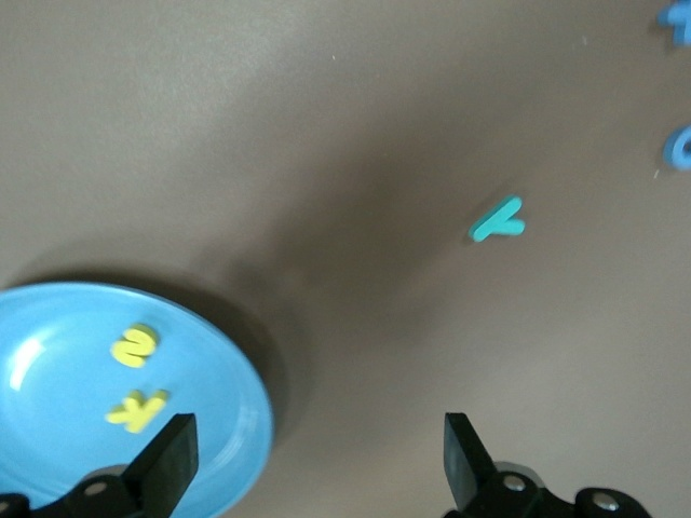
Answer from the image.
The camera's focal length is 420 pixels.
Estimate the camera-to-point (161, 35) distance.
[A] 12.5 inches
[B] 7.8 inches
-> B
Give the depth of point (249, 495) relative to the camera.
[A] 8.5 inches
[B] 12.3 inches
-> B
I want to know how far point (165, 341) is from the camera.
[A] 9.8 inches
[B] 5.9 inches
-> A
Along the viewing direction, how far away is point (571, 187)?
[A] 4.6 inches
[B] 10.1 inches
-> B
